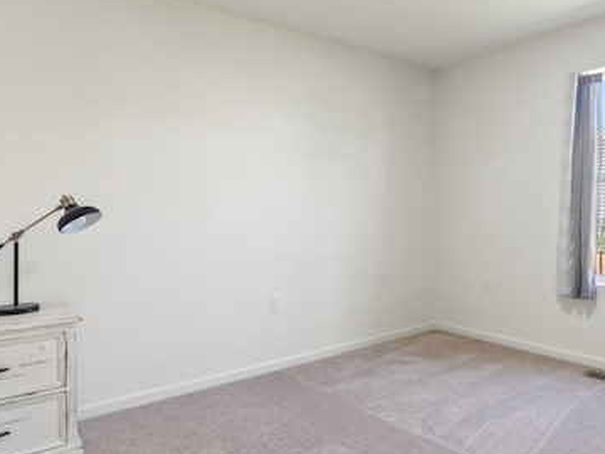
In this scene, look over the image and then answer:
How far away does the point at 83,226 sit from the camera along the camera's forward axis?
99.3 inches

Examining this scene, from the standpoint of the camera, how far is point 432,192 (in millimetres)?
4561

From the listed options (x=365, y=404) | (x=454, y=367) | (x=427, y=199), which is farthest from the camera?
(x=427, y=199)

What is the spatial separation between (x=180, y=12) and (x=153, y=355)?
7.18 feet

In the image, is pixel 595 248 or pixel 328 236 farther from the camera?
pixel 328 236

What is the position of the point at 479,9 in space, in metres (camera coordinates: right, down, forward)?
(1.23, -1.50, 3.12)

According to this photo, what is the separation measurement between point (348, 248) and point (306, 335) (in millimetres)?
796

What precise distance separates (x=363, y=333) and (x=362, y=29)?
2486 mm

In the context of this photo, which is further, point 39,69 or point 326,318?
point 326,318

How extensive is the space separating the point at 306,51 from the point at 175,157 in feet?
4.40

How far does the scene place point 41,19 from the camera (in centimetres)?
292

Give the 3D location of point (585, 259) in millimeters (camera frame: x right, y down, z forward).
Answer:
(2074, 242, 3166)

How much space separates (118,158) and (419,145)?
260 cm

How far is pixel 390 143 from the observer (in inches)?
168

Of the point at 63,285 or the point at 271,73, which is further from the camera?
the point at 271,73

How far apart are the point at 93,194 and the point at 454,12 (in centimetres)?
260

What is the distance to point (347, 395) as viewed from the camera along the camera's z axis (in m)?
3.02

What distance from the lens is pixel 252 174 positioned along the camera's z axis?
3559mm

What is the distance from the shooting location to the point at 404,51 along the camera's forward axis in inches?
160

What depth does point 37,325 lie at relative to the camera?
7.86 ft

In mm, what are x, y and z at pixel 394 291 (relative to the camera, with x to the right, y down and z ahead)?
(863, 598, 4309)

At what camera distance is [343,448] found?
2361 millimetres

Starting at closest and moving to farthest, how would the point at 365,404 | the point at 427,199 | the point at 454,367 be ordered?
the point at 365,404 → the point at 454,367 → the point at 427,199
